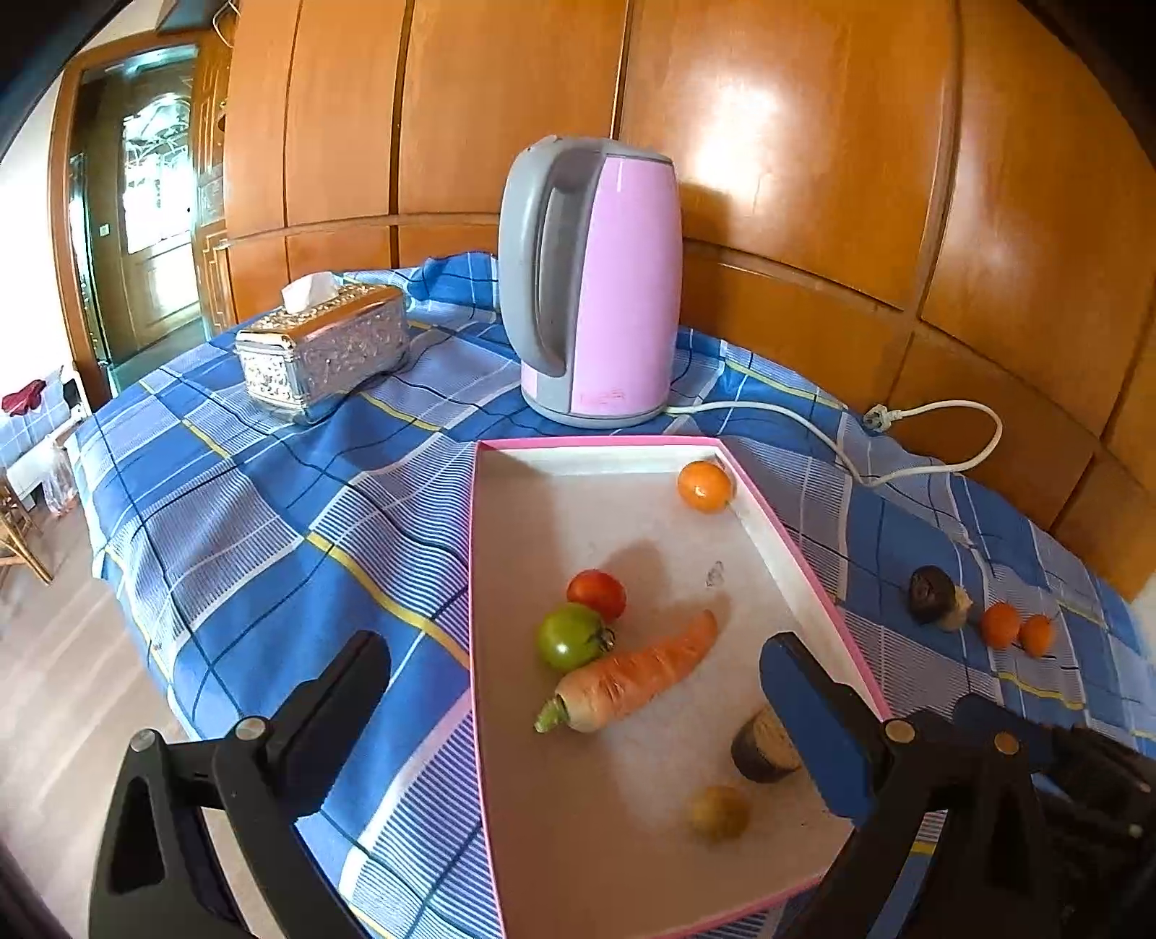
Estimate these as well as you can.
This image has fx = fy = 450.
Question: Which object, the orange fruit seen at 704,484 or the foil-wrapped box seen at 303,360, has the smaller real-world dimensions?
Options: the orange fruit | the foil-wrapped box
Answer: the orange fruit

Question: is the foil-wrapped box seen at 303,360 left or right of the orange fruit seen at 704,484 in this picture?
Options: right | left
Answer: left

Question: Where the foil-wrapped box seen at 303,360 is the reference, is the red tomato seen at 592,588 right or left of it in the photo?
Options: right | left
Answer: right

Question: Is the red tomato seen at 592,588 at a smaller or larger distance from the camera than the foil-wrapped box seen at 303,360? Say closer or farther.
Options: farther | closer
Answer: closer

Question: The pink kettle is where the foil-wrapped box seen at 303,360 has to end up. Which way does it move, left or right?
Options: right | left
Answer: right

